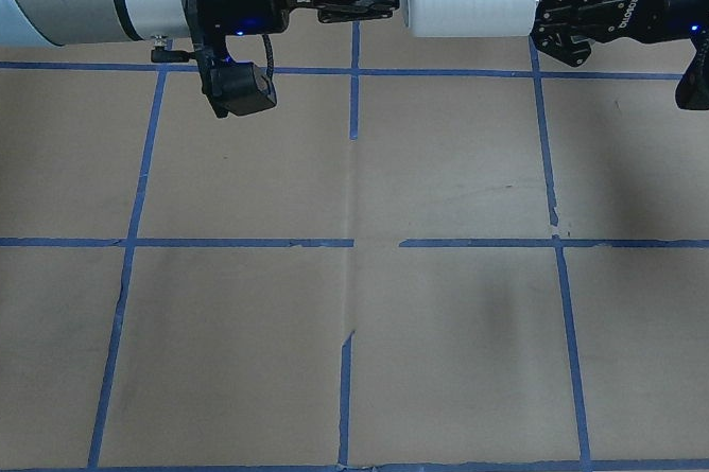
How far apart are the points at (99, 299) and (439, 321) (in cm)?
37.2
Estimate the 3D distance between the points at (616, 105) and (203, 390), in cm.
60.3
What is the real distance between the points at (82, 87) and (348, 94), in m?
0.338
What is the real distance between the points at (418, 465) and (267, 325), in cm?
21.4
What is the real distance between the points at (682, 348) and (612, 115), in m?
0.298
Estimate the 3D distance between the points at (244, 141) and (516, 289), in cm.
37.2
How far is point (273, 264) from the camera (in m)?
0.835
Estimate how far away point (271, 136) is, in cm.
91.8
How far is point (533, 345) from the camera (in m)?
0.804
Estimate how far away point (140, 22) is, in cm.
50.5
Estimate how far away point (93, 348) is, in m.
0.780
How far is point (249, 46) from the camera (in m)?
0.983
